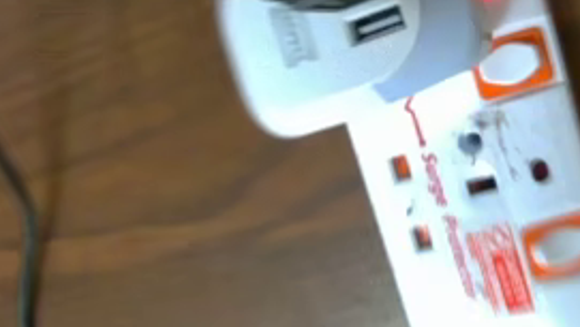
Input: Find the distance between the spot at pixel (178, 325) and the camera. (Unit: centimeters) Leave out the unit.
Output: 28.9
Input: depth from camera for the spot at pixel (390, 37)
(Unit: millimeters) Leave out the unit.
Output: 167
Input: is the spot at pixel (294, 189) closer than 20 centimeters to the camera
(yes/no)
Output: No.
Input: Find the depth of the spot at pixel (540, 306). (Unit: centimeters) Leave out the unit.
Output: 19.6
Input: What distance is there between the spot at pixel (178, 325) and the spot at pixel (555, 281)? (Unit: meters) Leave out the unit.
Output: 0.158
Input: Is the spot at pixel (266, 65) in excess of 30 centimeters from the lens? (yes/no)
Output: No.
